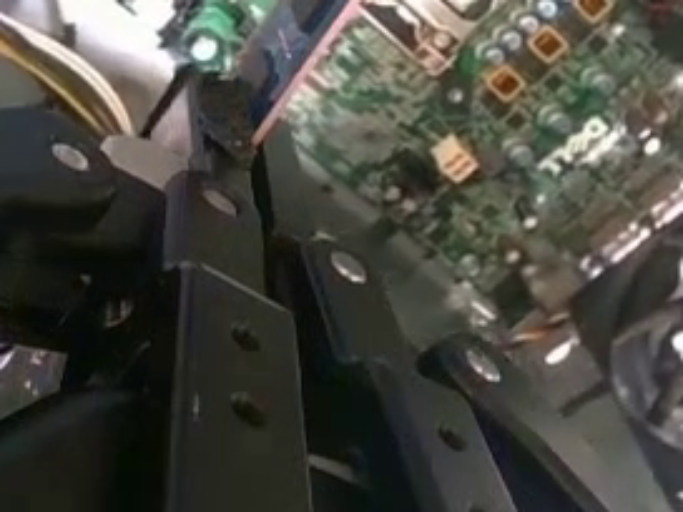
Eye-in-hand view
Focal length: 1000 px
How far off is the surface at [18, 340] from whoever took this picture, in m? About 0.104 metres from the camera.
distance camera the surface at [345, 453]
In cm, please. Approximately 9.7 centimetres.
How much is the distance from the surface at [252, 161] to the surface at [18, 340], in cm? Roughly 5.0 centimetres in a straight line.
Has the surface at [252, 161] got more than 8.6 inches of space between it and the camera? no
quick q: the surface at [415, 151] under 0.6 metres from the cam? yes
